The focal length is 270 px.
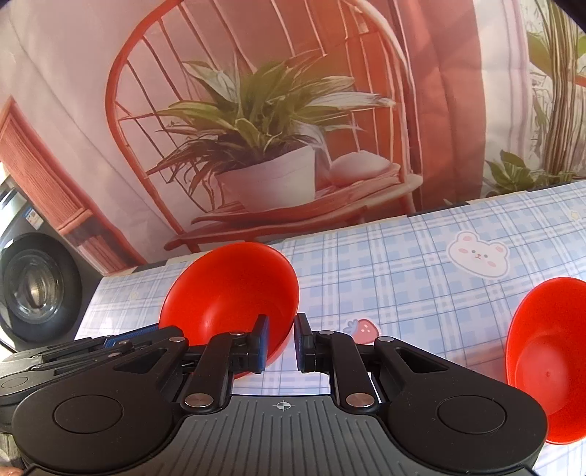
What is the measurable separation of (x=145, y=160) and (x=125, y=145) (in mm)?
41

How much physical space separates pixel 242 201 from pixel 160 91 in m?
0.207

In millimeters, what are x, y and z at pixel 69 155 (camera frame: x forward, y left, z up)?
(338, 356, 170)

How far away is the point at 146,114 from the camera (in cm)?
30.0

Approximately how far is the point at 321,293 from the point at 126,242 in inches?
16.68

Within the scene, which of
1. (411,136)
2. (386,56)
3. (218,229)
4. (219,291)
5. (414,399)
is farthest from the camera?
(218,229)

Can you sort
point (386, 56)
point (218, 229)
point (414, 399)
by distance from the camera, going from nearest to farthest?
point (414, 399)
point (386, 56)
point (218, 229)

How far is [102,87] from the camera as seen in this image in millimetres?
260

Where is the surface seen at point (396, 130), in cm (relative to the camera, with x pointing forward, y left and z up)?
(31.4, -15.5, 16.6)

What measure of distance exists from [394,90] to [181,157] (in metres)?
0.299

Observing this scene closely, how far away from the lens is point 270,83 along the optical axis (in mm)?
274

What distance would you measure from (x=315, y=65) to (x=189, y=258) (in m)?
0.322

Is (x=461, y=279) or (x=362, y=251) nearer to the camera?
(x=461, y=279)

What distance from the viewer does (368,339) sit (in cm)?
21.4

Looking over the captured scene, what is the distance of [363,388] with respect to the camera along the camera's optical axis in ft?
0.199

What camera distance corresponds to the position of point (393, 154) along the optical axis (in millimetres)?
343

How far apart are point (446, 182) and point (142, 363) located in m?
0.452

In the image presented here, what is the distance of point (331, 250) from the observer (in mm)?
299

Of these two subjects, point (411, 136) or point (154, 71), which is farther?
point (411, 136)

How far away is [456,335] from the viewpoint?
7.16 inches

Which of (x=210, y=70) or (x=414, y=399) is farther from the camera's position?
(x=210, y=70)

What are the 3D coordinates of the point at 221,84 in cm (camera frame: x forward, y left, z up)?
(27.5, 7.0, 20.4)

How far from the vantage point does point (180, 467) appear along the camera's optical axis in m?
0.036
